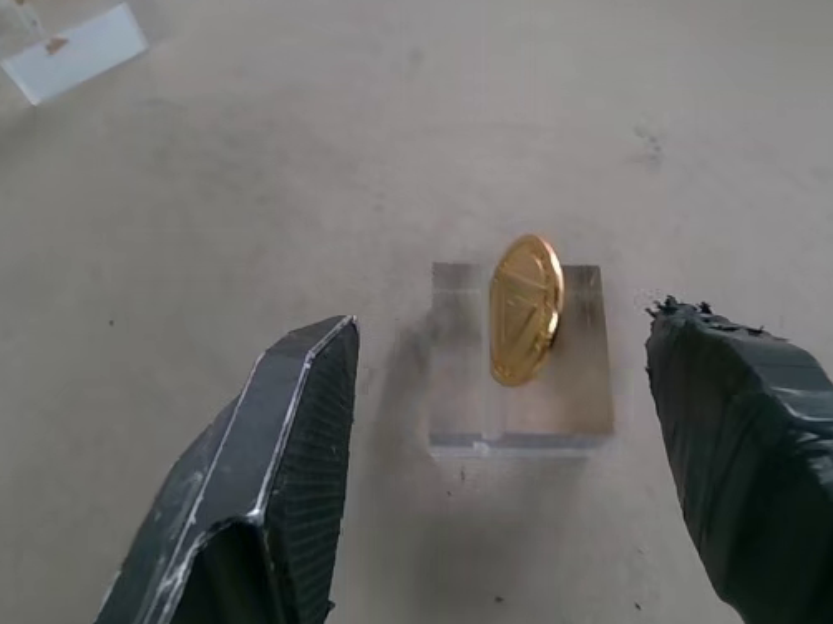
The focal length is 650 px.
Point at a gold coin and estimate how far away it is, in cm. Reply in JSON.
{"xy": [526, 289], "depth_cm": 12.0}
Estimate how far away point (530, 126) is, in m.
0.154
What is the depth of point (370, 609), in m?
0.102
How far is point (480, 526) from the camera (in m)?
0.109
